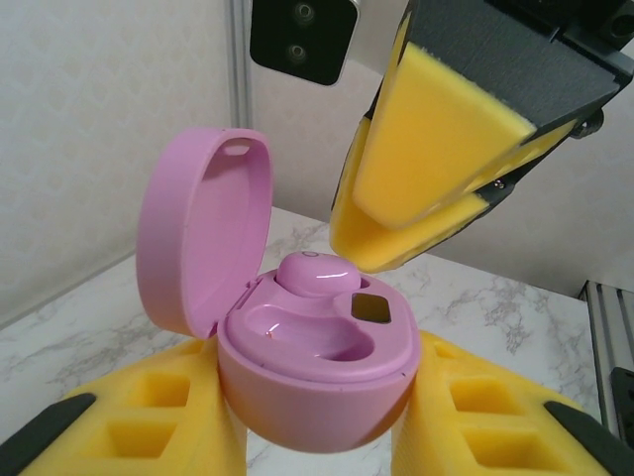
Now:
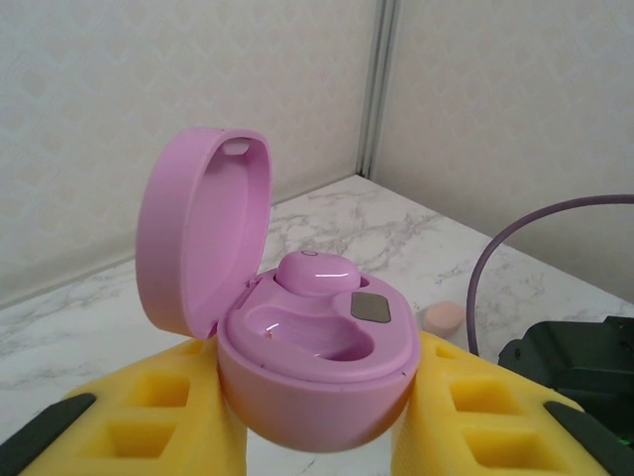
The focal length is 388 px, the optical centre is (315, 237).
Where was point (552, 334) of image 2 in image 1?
moved
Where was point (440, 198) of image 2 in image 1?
[323, 206]
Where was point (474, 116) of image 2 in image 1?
[339, 124]
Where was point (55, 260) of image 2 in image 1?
out of view
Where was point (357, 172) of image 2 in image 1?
hidden
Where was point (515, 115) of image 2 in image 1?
hidden
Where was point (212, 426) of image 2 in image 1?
on the gripper
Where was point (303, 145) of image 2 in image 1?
hidden
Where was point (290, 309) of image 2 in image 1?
moved
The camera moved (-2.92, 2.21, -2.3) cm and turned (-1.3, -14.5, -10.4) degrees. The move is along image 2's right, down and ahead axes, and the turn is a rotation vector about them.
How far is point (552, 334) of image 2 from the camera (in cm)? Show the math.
Same point in image 1: it moved, so can't triangulate
Depth ≈ 22.3 cm
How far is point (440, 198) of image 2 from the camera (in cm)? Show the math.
Same point in image 1: (323, 206)
Lens distortion: small
Corrected for the turn = (323, 206) rotated by (1.3, 14.5, 10.4) degrees = (430, 207)
Disparity in x = 430 - 440 = -10 px
Pixels from centre = 430 - 315 = 115 px
Depth = (focal length * move right - pixels from centre * move ahead) / disparity = (388 * (-2.92) - 115 * (-2.3)) / (-10) = (-1132.96 - (-264.5)) / (-10) = -868.46 / (-10) = 86.8 cm
